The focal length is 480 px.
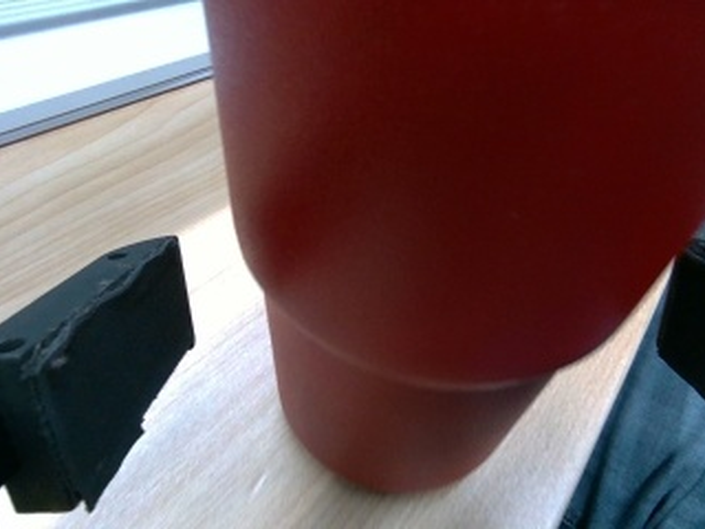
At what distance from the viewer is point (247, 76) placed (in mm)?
60

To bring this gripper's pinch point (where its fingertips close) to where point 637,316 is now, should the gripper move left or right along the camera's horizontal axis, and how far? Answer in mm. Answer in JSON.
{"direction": "right", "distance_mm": 91}

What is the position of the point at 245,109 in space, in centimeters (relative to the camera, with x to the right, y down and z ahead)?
(-1.2, -1.8, 5.6)

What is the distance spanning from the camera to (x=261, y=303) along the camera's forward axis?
0.169 meters

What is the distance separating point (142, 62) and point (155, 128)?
0.057 m

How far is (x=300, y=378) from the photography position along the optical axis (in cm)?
9.5

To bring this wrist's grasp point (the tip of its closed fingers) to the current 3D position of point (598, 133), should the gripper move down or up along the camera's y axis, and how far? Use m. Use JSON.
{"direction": "up", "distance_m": 0.020}

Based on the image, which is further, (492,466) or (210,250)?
(210,250)

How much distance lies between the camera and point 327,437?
11.3cm

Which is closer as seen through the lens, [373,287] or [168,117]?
[373,287]

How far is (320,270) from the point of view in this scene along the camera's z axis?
6.1cm

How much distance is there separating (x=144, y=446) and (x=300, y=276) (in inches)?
3.76

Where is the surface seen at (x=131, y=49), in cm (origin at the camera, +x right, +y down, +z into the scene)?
(-12.7, -12.5, 28.5)

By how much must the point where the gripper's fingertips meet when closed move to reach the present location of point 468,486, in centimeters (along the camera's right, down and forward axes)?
(1.2, 5.4, 1.6)

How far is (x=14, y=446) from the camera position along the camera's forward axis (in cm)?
6.0

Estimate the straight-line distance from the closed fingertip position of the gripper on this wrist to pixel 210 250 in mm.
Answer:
104

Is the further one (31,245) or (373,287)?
(31,245)

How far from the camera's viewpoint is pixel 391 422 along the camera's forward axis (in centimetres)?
9.3

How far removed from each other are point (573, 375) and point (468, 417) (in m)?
0.083

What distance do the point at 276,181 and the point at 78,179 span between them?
187 mm

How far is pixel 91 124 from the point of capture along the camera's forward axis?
9.44 inches

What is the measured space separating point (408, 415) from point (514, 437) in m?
0.065

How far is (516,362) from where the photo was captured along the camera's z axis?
0.072 meters

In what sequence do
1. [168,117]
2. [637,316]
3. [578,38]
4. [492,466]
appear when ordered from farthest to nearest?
1. [168,117]
2. [637,316]
3. [492,466]
4. [578,38]

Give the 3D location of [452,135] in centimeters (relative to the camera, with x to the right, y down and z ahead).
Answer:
(1.1, -1.4, 4.9)

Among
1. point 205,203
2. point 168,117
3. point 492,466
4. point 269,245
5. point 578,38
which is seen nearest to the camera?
point 578,38
